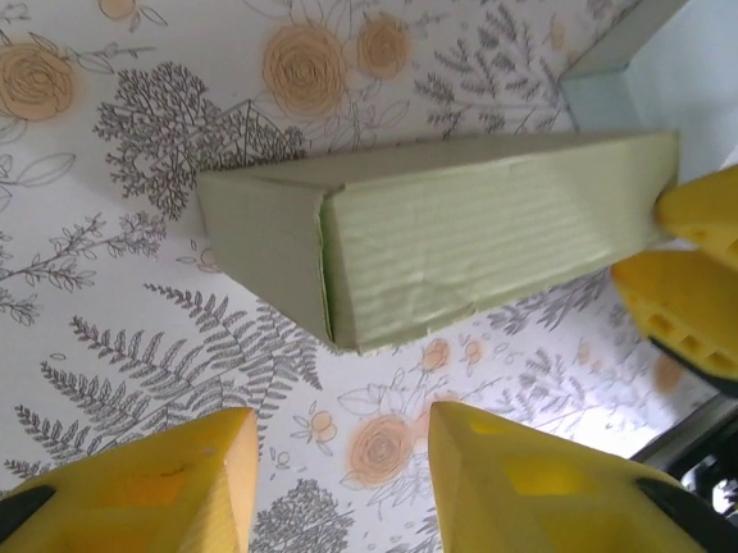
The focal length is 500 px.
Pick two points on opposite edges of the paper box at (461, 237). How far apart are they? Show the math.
Physical size ≈ 15.9 cm
Opposite edges: (223, 269), (651, 212)
Size in the image = sqrt((651 - 223)^2 + (269 - 212)^2) = 432 px
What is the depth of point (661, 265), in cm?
21.0
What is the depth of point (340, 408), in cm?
25.0
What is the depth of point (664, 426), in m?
0.391
